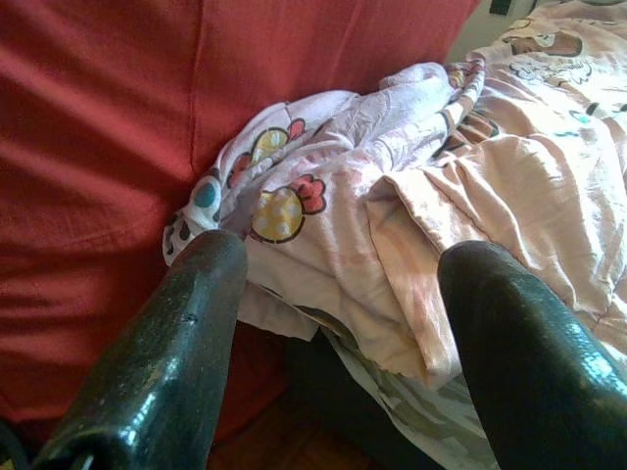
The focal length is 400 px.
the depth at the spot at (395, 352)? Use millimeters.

376 millimeters

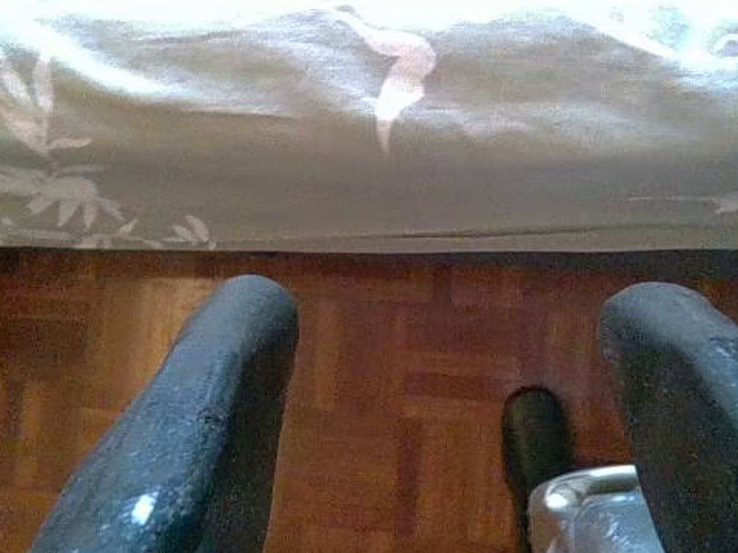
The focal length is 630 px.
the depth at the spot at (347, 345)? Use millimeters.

701 millimeters

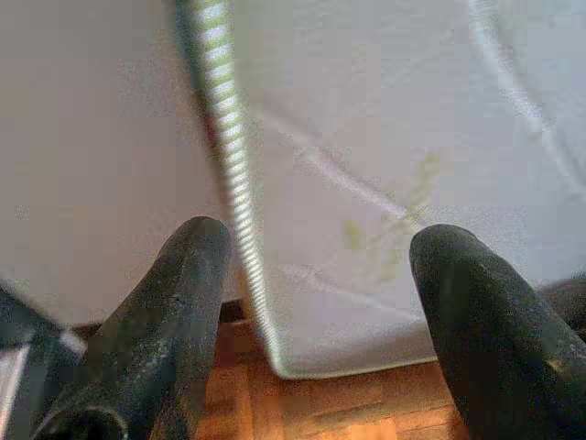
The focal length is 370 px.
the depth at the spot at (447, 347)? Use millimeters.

83 millimeters

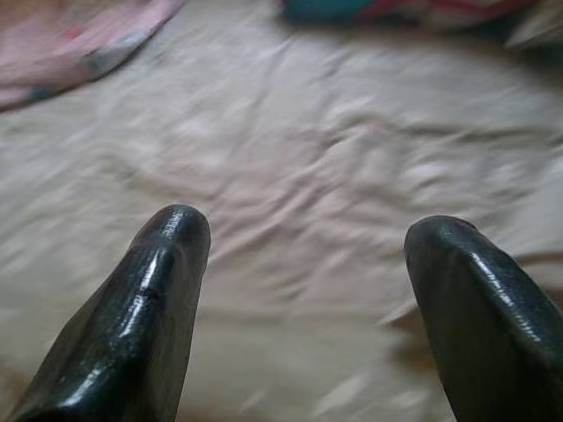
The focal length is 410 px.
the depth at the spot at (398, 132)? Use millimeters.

765 millimeters

